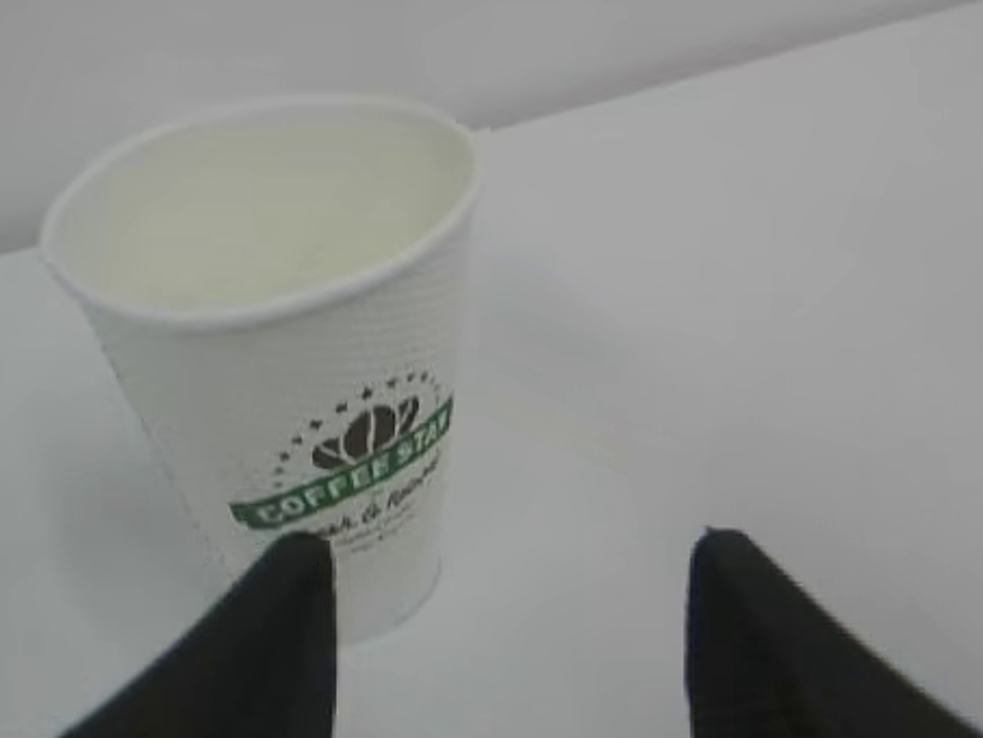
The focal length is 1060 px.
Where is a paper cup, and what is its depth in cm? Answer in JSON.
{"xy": [296, 409], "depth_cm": 20.6}
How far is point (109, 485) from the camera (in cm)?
31.4
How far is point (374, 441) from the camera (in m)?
0.225
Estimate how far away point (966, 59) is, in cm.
54.6
